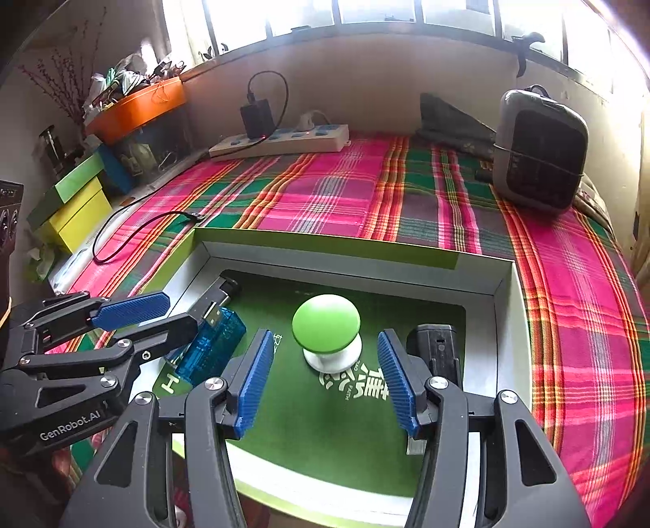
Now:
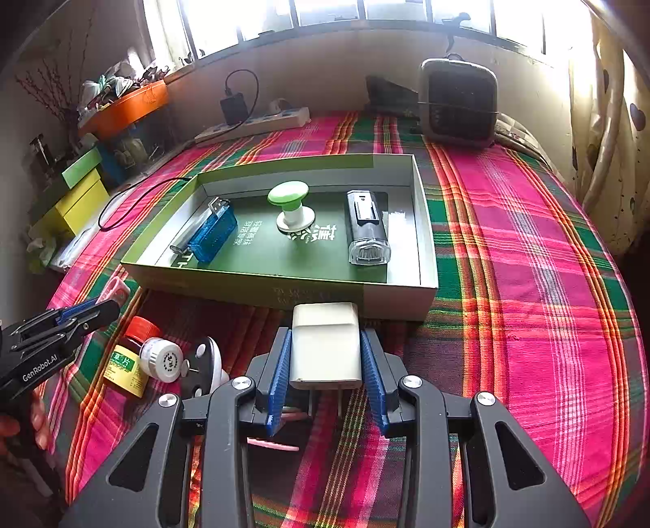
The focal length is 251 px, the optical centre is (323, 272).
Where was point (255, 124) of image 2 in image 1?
[281, 142]
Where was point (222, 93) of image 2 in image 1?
[244, 98]
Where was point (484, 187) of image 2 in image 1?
[568, 291]
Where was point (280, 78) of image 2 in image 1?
[316, 85]
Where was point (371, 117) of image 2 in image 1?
[425, 148]
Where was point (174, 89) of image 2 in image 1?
[191, 87]
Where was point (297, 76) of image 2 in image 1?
[337, 85]
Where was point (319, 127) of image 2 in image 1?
[362, 155]
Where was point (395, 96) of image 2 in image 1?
[456, 124]
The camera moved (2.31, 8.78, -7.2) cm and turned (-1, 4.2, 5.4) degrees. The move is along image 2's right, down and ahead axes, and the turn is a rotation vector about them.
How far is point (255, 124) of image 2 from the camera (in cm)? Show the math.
Match in image 1: (281, 142)
Lens distortion: too large to triangulate
Depth by eye ≈ 42.3 cm
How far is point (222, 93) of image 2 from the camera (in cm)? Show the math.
Match in image 1: (244, 98)
Lens distortion: too large to triangulate
Depth by eye ≈ 46.6 cm
